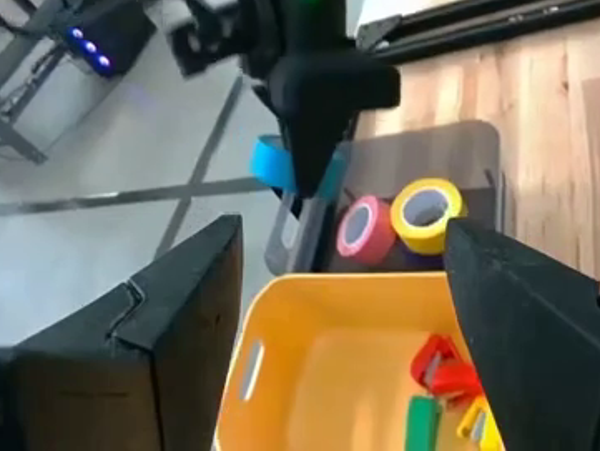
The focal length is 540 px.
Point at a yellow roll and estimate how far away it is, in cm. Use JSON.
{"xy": [426, 203], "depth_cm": 45.6}
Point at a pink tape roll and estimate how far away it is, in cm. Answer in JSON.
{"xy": [364, 235], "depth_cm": 46.4}
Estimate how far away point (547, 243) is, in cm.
43.4
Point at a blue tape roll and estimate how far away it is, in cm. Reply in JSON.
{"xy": [271, 160], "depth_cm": 36.8}
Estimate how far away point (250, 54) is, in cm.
32.8
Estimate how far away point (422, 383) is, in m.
0.395
